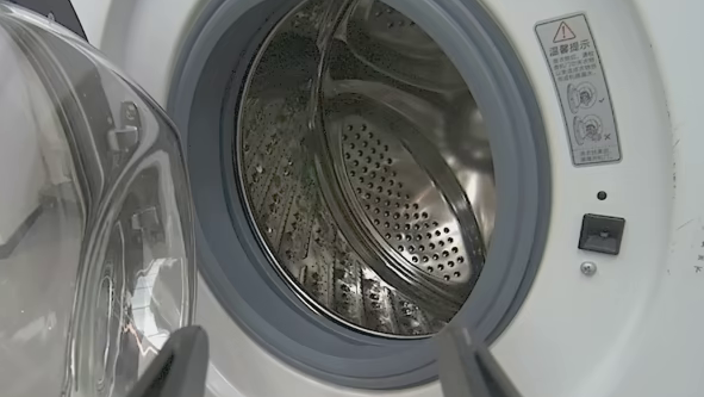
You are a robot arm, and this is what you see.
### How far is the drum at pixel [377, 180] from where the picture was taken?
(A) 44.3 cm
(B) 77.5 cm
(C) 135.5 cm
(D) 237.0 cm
B

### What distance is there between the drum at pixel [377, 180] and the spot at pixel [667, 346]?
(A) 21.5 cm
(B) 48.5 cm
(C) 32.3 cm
B

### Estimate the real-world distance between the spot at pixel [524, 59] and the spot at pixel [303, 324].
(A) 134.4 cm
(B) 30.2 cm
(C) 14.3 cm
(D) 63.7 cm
B

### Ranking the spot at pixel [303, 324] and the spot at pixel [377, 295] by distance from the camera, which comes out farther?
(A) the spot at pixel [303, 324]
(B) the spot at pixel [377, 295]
B

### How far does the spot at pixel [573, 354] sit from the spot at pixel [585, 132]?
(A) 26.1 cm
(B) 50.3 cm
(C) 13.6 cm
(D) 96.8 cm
C

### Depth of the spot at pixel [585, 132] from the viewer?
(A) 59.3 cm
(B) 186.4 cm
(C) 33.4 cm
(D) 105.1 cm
C

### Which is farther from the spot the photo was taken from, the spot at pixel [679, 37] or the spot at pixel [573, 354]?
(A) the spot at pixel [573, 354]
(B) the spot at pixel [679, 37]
A

